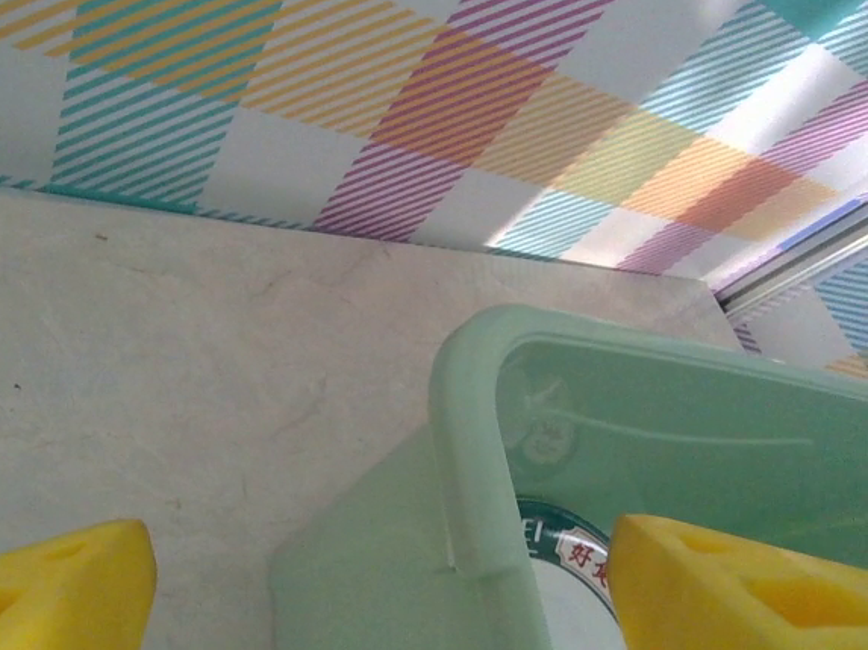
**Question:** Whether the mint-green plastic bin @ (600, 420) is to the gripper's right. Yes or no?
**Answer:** Yes

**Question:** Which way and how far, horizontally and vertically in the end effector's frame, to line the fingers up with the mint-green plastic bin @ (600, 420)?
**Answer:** Right: 93 mm, then down: 71 mm

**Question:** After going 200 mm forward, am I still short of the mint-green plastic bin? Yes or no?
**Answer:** No

